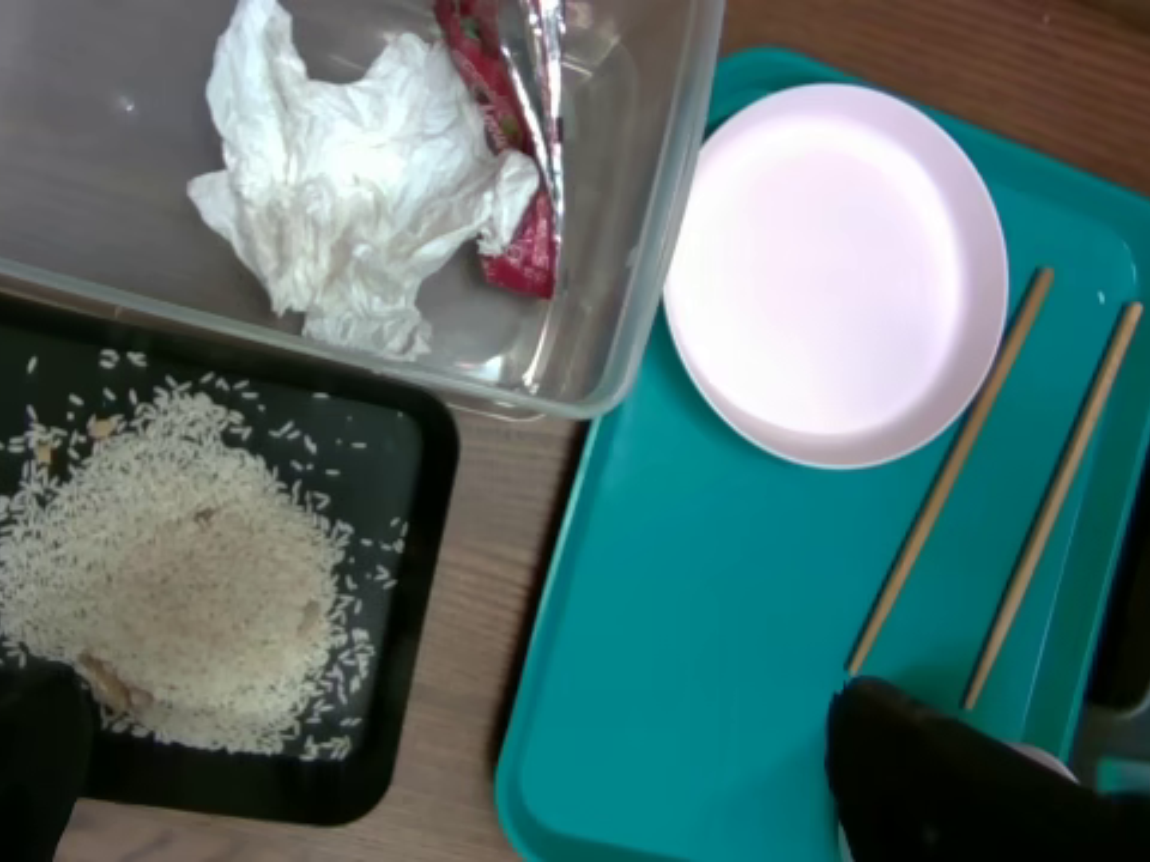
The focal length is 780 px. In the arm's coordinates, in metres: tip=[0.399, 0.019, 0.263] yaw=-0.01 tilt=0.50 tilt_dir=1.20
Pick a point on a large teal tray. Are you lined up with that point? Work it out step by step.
Large teal tray: at (729, 547)
Going straight down, the gripper lands at: (350, 510)
Offset right in the image ~ 0.188 m
Offset up in the image ~ -0.020 m
Image right, in the arm's axes = (cos(yaw), sin(yaw)) = (cos(-0.01), sin(-0.01)) = (1.000, -0.010)
Image up, in the arm's axes = (-sin(yaw), cos(yaw)) = (0.010, 1.000)
Move = offset right * image right + offset up * image up = 0.188 * (1.000, -0.010) + (-0.020) * (0.010, 1.000) = (0.188, -0.022) m
Target = tip + move = (0.399, 0.019) + (0.188, -0.022) = (0.587, -0.003) m
Length of the move = sqrt(0.188**2 + (-0.022)**2) = 0.189 m
Lined up (within 0.02 m)? 0.189 >= 0.02, so no
